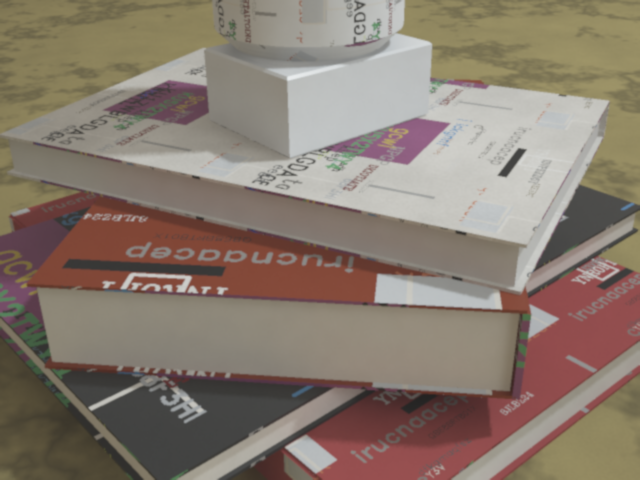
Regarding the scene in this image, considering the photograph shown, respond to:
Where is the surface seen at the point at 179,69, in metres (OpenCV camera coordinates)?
(-0.058, -0.070, 0.327)

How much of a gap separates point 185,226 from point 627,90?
0.380 metres

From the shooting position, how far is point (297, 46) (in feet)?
0.773

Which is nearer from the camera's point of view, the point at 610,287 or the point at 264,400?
the point at 264,400

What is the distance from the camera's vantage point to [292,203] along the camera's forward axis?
222 millimetres

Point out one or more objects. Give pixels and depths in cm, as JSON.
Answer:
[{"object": "box", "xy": [317, 94], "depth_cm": 23.9}]

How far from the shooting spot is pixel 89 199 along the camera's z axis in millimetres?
342

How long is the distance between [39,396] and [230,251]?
8.5 cm

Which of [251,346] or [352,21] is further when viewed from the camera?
[352,21]

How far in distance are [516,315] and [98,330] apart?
11.0 centimetres

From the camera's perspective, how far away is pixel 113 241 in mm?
227

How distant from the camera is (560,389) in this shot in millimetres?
227

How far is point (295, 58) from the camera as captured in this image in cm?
24.2

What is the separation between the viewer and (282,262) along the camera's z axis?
0.708 feet

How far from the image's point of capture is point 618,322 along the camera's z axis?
25.6 centimetres

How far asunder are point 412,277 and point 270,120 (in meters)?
0.070

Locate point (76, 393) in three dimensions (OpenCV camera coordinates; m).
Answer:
(-0.064, 0.041, 0.211)

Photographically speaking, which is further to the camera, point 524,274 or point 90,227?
point 90,227
